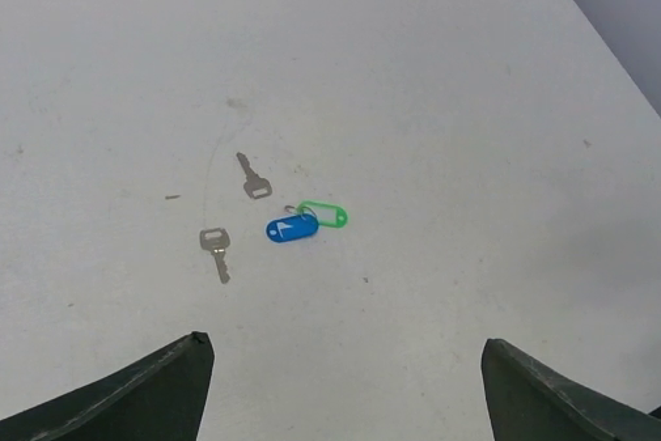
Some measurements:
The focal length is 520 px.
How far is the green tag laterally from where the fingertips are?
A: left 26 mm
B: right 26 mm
A
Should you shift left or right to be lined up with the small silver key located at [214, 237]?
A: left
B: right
A
